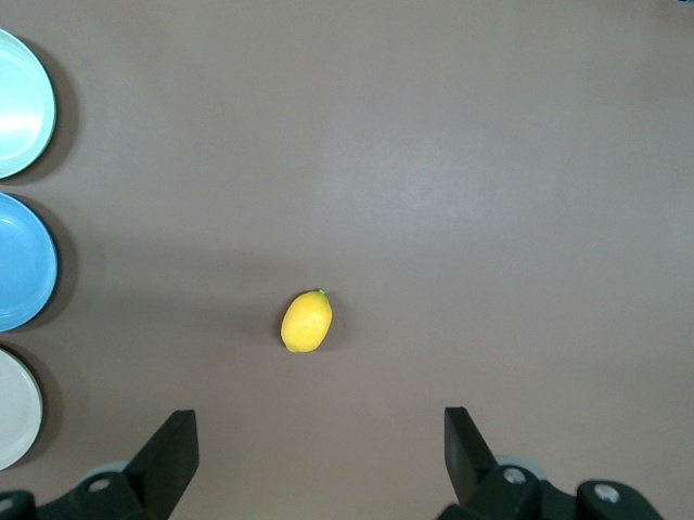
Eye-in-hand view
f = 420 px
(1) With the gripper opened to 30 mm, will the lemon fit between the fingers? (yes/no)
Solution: no
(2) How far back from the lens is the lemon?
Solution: 533 mm
